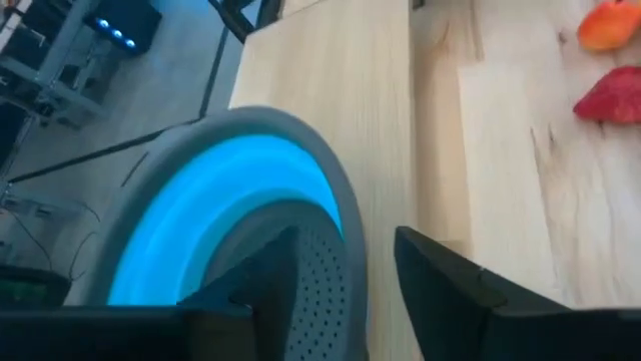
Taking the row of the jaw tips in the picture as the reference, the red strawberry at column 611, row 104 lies above it.
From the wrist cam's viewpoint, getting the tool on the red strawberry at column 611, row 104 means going up.
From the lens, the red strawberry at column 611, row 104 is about 7.5 in away.
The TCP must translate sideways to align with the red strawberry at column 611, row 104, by 6.3 in to the right.
